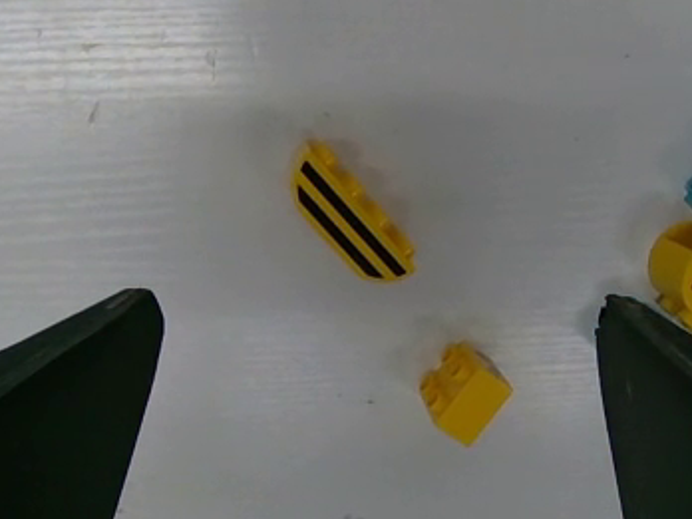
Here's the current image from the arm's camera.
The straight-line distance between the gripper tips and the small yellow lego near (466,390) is eighteen centimetres.
